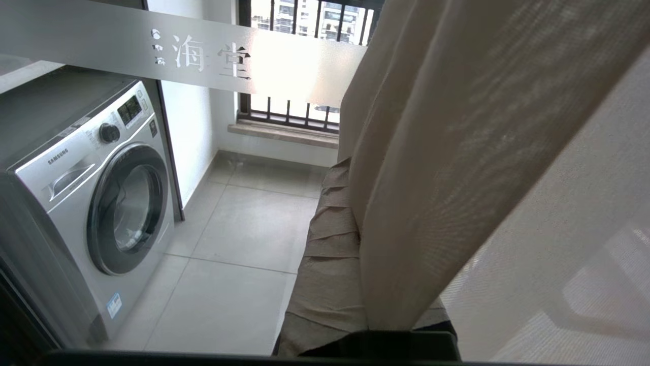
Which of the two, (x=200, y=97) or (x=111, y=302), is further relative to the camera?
(x=200, y=97)

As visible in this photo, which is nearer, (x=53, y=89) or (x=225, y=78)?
(x=225, y=78)

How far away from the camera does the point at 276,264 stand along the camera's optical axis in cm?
158.3

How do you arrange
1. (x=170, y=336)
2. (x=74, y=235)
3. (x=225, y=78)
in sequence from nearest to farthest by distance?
1. (x=225, y=78)
2. (x=74, y=235)
3. (x=170, y=336)

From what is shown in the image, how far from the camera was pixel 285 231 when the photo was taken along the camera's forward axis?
174.0 cm

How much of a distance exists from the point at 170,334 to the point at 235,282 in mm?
318

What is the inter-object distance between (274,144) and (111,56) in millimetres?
1659

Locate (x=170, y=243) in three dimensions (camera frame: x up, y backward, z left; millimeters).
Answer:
(-263, -1575, 755)

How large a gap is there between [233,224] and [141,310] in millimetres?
563

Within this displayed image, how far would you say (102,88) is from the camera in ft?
3.410

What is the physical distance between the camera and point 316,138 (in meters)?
1.987

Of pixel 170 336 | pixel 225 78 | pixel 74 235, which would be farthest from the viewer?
pixel 170 336

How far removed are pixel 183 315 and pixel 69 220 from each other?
0.642 meters

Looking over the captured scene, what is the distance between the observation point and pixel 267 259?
1596 mm

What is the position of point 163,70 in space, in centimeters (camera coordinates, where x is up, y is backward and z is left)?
(13.3, -36.7, 18.5)

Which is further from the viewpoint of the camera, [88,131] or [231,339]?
[231,339]

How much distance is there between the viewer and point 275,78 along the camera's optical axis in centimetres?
36.4

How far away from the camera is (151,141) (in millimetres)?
1212

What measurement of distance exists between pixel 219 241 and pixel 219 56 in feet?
4.592

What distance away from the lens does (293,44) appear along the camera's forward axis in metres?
0.346

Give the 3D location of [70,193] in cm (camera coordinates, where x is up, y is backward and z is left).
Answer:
(-1.2, -86.8, 68.7)

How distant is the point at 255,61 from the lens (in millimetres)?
357

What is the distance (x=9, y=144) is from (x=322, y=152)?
147.3 centimetres
